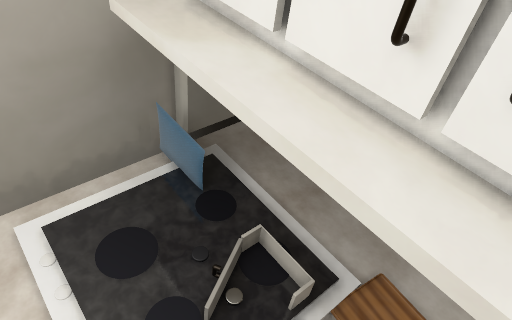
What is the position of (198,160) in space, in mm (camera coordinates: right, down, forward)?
(-203, 2, 1282)

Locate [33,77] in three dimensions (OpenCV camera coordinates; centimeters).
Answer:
(-69.9, -25.9, 114.0)

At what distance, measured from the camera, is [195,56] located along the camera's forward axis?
81.3 cm

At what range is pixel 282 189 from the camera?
1469 millimetres

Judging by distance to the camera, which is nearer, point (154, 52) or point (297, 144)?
point (297, 144)

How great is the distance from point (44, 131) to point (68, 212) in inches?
11.68

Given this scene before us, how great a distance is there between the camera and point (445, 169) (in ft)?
2.040

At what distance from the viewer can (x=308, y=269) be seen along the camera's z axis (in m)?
1.172

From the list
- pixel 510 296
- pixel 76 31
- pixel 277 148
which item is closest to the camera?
pixel 510 296

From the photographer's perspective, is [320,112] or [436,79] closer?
[436,79]

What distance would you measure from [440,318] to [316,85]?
0.874m

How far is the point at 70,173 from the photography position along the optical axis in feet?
4.730

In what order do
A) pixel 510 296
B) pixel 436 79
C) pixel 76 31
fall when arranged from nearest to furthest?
1. pixel 510 296
2. pixel 436 79
3. pixel 76 31

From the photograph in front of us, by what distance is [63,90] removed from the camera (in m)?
1.226

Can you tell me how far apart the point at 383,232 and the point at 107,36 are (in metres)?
1.097

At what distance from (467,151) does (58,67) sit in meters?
1.176

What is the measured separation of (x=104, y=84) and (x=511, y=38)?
4.005ft

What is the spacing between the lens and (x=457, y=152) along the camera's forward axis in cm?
63.3

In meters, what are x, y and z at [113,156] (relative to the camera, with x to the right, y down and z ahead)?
(-0.602, -0.015, 1.532)

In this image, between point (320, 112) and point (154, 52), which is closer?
point (320, 112)

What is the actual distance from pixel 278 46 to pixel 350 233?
30.55 inches

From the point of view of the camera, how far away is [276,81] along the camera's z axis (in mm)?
773

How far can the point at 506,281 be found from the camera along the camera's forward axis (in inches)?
18.45
